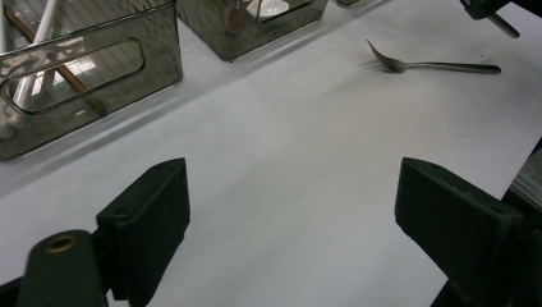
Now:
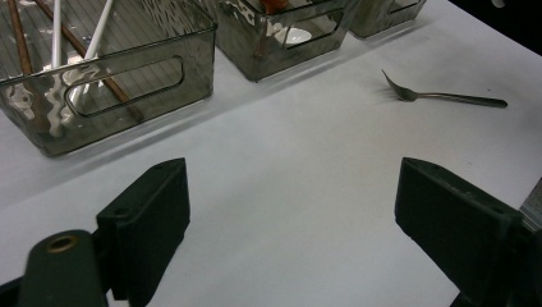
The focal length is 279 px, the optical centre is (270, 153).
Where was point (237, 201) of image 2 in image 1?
[214, 195]
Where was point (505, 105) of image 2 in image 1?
[499, 71]
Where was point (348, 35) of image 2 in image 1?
[330, 3]
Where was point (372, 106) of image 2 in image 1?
[358, 81]
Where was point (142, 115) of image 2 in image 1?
[104, 107]
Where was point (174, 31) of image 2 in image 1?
[134, 8]
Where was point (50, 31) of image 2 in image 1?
out of view
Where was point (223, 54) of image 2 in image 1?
[192, 32]
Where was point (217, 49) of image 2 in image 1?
[186, 27]
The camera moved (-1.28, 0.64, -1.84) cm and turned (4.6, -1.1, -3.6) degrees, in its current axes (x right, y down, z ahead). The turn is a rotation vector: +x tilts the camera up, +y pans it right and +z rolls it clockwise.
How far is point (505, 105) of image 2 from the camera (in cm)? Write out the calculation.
Same point in image 1: (499, 71)
Lens distortion: small
Corrected for the turn = (499, 71) rotated by (-4.6, 1.1, 3.6) degrees = (508, 108)
Shift in x = 508 - 505 = 3 px, too small to triangulate
Depth ≈ 36.1 cm
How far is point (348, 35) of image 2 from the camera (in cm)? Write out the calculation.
Same point in image 1: (330, 3)
Lens distortion: small
Corrected for the turn = (330, 3) rotated by (-4.6, 1.1, 3.6) degrees = (342, 34)
Shift in x = 342 - 348 = -6 px, too small to triangulate
Depth ≈ 38.8 cm
